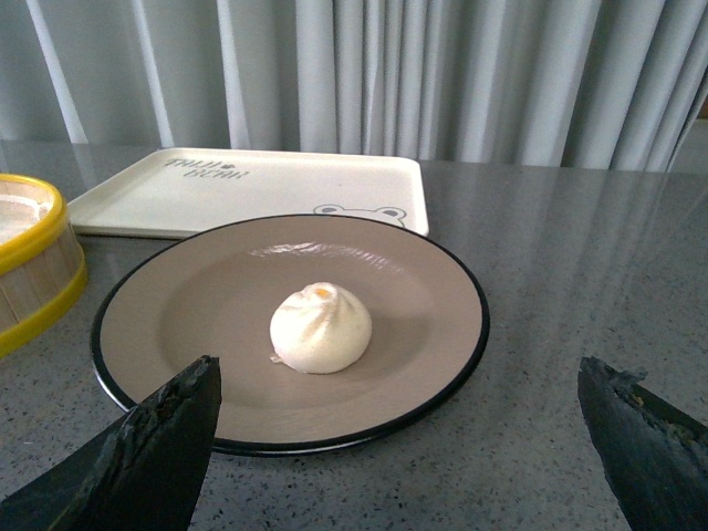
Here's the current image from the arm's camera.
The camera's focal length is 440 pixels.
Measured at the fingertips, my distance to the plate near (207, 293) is 22.9 cm.
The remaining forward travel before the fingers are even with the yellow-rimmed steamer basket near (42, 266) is 18.7 cm.
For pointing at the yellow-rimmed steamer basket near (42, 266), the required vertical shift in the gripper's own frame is down.
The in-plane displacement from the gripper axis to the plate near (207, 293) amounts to 11.0 cm left and 9.5 cm down.
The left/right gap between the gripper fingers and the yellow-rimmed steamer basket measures 22.5 cm left.
